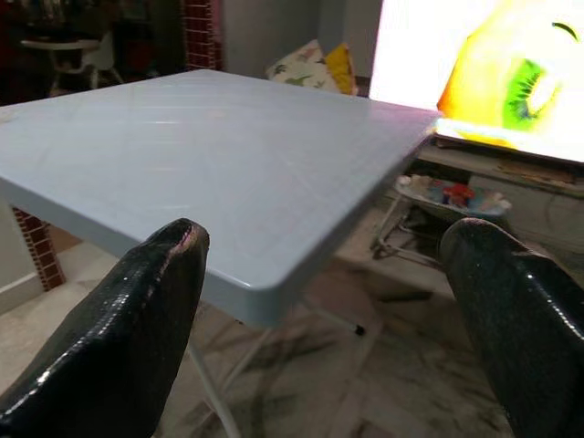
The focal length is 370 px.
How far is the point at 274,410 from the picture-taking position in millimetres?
950

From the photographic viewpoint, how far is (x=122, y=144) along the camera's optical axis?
0.590 metres

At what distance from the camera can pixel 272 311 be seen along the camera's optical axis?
0.318m

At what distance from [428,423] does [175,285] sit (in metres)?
1.045

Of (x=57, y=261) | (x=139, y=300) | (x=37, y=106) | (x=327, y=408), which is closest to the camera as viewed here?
(x=139, y=300)

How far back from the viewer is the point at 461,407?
95.4 cm

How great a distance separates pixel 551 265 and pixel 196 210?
378 millimetres

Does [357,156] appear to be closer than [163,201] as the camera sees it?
No

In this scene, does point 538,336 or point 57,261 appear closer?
point 538,336

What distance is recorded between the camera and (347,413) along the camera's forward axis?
94.2cm

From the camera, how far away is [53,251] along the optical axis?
128.0 cm

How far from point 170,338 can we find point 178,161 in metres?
0.488

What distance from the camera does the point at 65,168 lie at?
505mm

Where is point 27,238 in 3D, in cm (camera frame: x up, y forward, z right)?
(-8.2, 120.3, -84.9)

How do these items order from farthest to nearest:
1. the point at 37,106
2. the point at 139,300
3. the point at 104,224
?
the point at 37,106, the point at 104,224, the point at 139,300

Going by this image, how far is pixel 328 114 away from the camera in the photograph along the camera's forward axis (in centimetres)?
83.7

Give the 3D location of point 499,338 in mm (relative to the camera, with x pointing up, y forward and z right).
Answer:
(-26, 76, 43)

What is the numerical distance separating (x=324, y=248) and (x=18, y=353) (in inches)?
45.01

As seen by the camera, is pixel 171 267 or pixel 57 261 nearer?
pixel 171 267

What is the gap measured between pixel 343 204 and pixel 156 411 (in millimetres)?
383

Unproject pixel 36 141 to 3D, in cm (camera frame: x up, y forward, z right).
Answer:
(11.3, 59.0, -40.2)

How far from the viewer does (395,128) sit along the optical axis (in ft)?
2.570

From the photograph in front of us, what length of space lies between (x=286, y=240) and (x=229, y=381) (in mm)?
770
